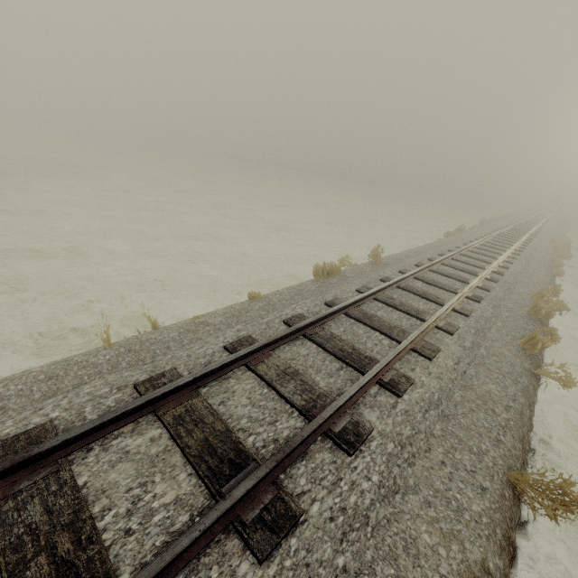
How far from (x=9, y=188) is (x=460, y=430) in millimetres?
21973

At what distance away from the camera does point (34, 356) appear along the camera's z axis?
5.62m

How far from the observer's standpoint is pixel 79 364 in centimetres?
420

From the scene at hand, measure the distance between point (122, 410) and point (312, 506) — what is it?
2242 mm

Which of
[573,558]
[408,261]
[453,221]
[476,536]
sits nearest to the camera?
[476,536]

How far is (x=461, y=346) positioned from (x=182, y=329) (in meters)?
5.65

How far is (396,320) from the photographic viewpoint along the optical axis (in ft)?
21.7

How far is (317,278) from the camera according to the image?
868 centimetres

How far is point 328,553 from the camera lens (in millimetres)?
2555

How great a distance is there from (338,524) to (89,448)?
103 inches

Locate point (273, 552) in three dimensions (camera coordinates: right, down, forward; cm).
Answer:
(-13, 224, 246)

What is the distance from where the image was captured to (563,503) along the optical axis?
3389 mm

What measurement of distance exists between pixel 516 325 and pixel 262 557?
27.3 ft

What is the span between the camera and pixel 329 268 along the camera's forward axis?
902cm

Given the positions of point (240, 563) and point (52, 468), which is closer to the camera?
point (240, 563)

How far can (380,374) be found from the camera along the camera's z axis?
4.66m

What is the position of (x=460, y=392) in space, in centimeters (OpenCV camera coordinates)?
(291, 176, 492)

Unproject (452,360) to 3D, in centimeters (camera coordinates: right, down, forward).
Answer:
(312, 137, 553)

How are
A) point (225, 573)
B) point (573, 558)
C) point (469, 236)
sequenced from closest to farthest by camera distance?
point (225, 573) → point (573, 558) → point (469, 236)

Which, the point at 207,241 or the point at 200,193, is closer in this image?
the point at 207,241

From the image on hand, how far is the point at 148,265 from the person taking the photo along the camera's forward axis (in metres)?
10.3

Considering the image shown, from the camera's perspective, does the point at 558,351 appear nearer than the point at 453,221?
Yes
